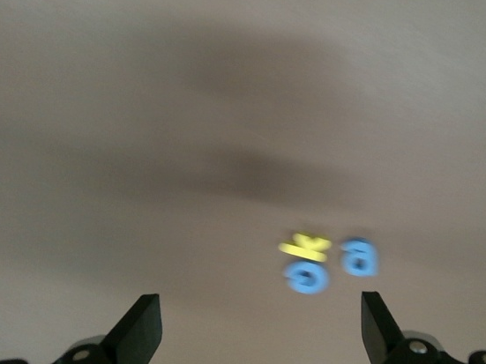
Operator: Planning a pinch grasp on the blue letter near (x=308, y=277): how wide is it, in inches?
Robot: Probably around 1.4in.
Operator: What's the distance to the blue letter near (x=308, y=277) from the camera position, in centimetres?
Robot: I'd estimate 29.8cm.
